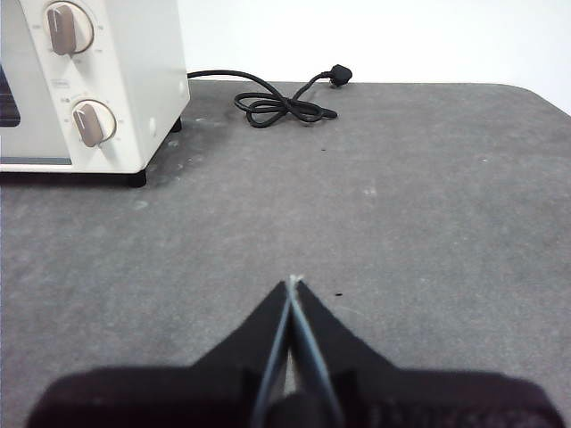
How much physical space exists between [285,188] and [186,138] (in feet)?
0.574

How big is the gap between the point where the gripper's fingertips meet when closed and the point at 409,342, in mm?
152

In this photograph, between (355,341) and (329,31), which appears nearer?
(355,341)

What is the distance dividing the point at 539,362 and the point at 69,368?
0.917 ft

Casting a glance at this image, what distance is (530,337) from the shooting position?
0.259m

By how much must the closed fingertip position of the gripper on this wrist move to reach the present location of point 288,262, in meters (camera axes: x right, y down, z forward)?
(-0.003, 0.013, 0.181)

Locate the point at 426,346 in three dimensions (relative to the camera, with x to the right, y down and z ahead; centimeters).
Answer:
(8.4, 8.4, 25.2)

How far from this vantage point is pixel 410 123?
0.561 m

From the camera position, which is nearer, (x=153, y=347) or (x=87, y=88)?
(x=153, y=347)

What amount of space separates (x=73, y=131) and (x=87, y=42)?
80mm

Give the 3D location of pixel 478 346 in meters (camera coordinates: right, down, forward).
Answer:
(0.116, 0.084, 0.253)

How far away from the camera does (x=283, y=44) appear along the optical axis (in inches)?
26.97

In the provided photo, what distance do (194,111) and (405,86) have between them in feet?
1.209

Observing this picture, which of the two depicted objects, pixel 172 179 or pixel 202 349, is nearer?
pixel 202 349

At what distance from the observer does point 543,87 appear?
0.704m

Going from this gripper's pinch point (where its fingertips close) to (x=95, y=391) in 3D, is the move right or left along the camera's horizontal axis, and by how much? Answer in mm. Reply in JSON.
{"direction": "left", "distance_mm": 26}

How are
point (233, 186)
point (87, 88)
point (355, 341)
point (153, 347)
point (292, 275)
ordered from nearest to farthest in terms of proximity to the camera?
point (355, 341) < point (153, 347) < point (292, 275) < point (87, 88) < point (233, 186)

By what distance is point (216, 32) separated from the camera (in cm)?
67.8

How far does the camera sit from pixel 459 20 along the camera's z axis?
651 mm

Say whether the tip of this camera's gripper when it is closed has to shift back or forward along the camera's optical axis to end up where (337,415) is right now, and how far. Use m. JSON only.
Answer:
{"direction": "back", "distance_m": 0.066}

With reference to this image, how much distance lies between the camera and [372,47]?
68.1cm

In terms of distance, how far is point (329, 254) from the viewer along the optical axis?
1.064 feet

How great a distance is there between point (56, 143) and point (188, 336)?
0.226 metres

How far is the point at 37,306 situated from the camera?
0.274 m

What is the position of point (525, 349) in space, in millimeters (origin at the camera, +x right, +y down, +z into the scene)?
(145, 85, 252)

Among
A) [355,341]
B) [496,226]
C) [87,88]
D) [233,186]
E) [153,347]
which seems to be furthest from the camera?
[233,186]

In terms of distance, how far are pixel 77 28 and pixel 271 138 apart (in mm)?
255
